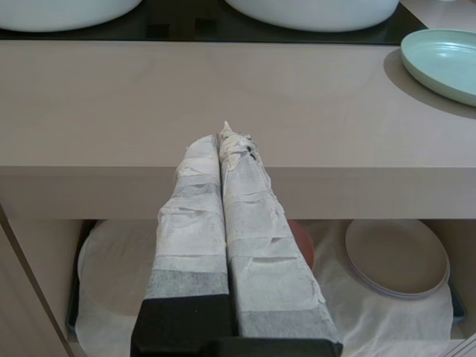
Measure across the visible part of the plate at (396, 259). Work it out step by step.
True span ≈ 19.5 cm
Edge pixels: (349, 259), (447, 259)
Apparent span = 447 - 349 = 98 px
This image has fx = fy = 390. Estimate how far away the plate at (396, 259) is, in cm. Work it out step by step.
Distance from the camera = focal length * true span / apparent span = 390 * 19.5 / 98 = 77.6 cm
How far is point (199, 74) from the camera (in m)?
0.519
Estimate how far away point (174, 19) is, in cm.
63.4
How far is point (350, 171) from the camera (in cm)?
40.4
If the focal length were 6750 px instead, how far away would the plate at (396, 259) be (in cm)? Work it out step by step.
Distance from the camera = focal length * true span / apparent span = 6750 * 19.5 / 98 = 1343.1 cm
